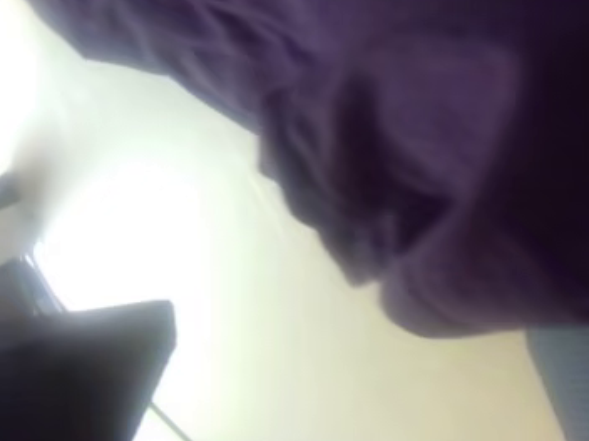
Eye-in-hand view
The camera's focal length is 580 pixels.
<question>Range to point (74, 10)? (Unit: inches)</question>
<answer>7.6 in</answer>
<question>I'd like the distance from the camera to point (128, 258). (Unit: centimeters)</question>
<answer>35.7 cm</answer>
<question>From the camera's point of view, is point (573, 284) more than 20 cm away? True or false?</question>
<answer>False</answer>
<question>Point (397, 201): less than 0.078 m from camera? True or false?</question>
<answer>False</answer>
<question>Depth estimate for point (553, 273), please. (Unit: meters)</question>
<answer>0.079 m</answer>
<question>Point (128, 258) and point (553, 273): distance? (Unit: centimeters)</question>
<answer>31.3 cm</answer>
